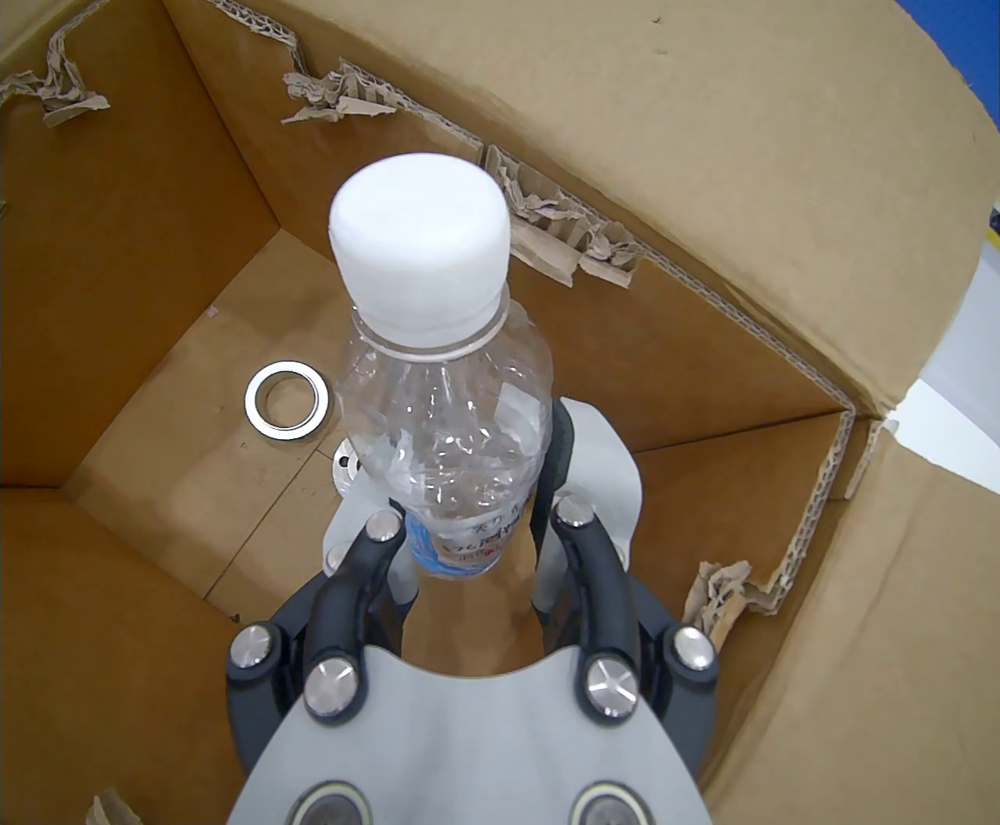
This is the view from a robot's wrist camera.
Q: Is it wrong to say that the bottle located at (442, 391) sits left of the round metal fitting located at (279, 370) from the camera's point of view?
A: yes
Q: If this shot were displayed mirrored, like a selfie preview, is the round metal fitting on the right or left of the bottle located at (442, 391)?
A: right
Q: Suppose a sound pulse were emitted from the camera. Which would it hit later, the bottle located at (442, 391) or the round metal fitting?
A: the round metal fitting
